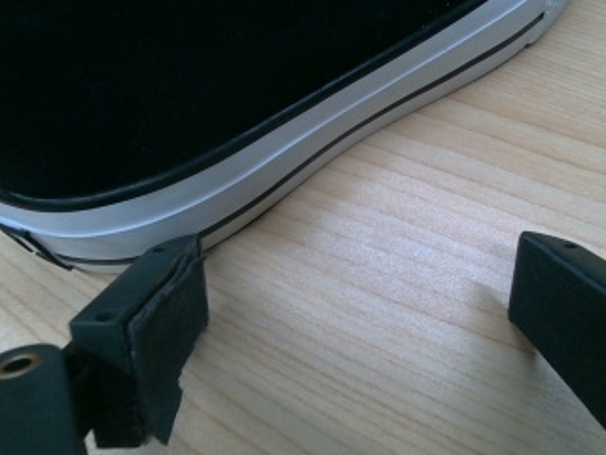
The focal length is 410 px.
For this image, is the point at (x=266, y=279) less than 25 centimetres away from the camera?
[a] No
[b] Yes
b
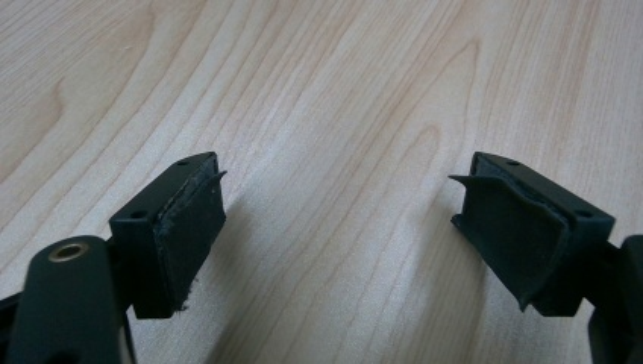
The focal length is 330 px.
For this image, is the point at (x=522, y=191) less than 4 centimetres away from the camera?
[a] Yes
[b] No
b
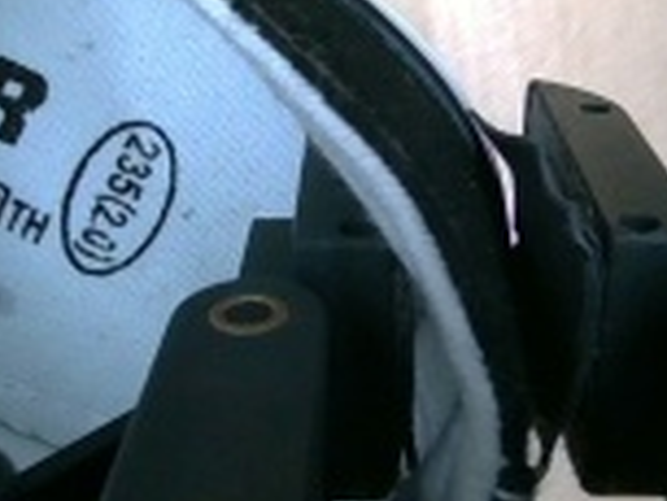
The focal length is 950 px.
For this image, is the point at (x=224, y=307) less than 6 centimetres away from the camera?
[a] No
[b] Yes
a
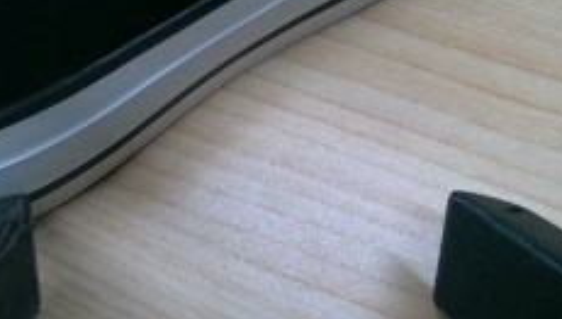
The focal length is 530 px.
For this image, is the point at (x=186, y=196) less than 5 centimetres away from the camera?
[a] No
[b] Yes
a
